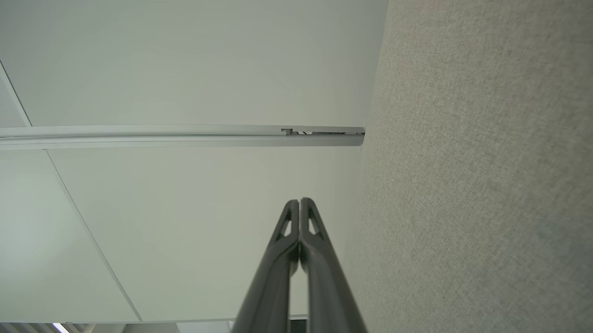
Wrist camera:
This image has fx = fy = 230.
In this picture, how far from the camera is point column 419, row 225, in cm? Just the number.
21.5
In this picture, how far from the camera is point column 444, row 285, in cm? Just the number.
17.5
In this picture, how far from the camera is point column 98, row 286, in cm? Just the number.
91.4
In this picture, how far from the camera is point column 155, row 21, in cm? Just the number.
56.6
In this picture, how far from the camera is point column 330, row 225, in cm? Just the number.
84.6
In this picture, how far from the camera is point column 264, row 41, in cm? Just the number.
59.4
